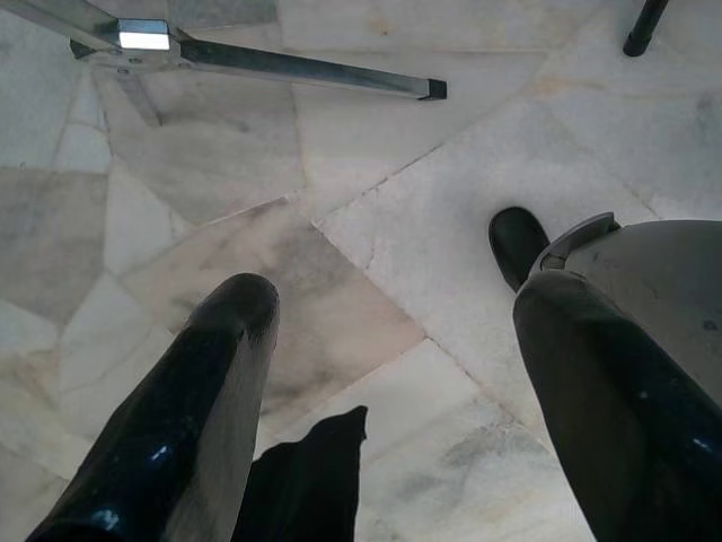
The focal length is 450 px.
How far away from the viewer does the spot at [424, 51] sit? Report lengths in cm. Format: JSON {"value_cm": 58.3}
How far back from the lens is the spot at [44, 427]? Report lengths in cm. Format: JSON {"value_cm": 83.7}
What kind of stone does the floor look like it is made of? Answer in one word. Marble
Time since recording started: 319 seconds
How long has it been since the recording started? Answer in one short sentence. It has been 319 seconds since the recording started.
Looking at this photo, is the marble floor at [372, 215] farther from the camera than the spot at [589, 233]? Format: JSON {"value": true}
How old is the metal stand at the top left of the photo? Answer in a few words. Can't tell from the photo.
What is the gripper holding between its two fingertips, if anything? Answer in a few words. Nothing between the fingertips.
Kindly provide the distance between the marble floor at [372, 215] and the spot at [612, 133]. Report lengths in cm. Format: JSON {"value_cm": 31.9}
